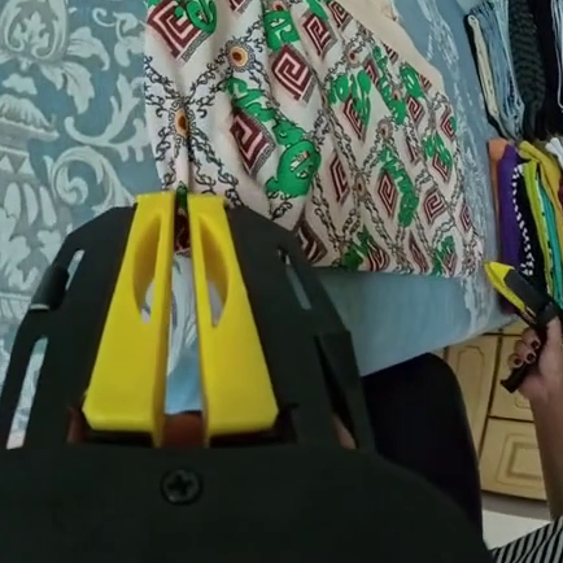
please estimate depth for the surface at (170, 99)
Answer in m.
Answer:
0.187 m
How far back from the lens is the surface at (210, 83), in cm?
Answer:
20.3 cm
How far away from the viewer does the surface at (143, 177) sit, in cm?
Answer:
19.4 cm
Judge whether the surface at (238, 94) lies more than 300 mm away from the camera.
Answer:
No
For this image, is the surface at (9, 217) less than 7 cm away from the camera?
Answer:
No
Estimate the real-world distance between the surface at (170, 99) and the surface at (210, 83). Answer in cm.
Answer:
3.2 cm
